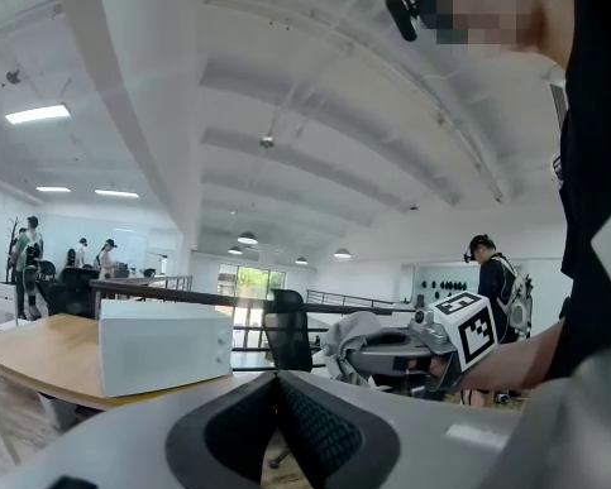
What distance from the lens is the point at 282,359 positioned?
1177 mm

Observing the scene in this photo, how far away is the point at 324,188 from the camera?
5117 mm

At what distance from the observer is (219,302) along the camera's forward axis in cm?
127.6

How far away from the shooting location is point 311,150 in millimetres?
3784

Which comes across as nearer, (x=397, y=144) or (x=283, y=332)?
(x=283, y=332)

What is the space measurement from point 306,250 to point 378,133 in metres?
3.89

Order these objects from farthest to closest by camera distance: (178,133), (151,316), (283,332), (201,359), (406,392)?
(178,133) > (283,332) > (201,359) > (151,316) > (406,392)

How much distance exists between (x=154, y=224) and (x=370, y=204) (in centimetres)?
623.4

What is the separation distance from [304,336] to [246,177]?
4.34 m

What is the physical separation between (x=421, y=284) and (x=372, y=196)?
10.784 feet

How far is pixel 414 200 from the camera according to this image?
5.11 meters

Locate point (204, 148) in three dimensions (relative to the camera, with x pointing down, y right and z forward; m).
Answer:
(-2.077, -2.018, 3.541)

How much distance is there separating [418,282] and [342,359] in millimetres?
6758

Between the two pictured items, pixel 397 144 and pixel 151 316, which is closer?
pixel 151 316

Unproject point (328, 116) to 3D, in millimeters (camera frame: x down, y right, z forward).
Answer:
(-1953, 383, 2762)

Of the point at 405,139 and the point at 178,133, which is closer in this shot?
the point at 178,133

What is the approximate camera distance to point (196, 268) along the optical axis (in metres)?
5.31

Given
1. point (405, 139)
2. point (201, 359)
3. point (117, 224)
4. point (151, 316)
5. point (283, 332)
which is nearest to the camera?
point (151, 316)

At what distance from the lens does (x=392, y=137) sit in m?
3.00

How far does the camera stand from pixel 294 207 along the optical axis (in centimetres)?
591.8

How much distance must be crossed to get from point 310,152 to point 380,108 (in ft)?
5.21

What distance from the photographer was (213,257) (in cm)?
550.2

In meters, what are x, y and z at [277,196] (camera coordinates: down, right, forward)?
(-1.331, -0.741, 5.239)
